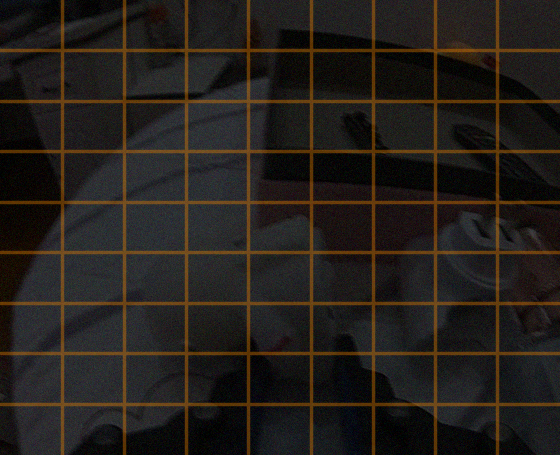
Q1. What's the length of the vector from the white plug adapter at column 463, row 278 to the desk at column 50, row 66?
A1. It's about 111.6 centimeters.

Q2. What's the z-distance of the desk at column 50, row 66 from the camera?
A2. Looks like 74.6 centimeters.

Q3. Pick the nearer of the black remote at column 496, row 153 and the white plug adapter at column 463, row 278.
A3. Should be the white plug adapter.

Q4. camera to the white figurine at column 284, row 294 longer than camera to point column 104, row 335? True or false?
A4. False

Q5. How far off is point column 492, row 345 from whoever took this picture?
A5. Maybe 12.2 centimeters.

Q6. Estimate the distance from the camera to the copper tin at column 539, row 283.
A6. Maybe 11.7 centimeters.

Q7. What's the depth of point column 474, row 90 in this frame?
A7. The depth is 30.8 centimeters.

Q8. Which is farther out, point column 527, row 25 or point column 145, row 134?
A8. It's point column 527, row 25.

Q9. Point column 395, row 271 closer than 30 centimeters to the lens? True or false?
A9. True

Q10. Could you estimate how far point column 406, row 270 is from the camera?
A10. 13.8 centimeters or so.

